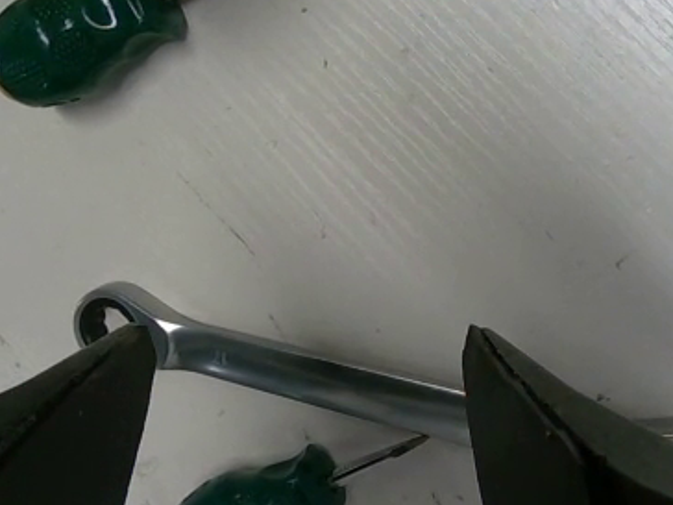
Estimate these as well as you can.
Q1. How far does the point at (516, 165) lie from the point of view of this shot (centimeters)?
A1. 20.4 centimeters, roughly.

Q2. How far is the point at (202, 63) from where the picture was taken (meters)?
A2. I'd estimate 0.231 meters.

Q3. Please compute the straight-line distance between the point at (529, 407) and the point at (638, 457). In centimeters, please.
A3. They're about 2.0 centimeters apart.

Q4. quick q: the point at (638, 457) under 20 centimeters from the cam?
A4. yes

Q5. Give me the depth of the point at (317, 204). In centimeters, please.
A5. About 22.9 centimeters.

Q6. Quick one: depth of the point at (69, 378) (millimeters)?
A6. Roughly 111 millimeters from the viewpoint.

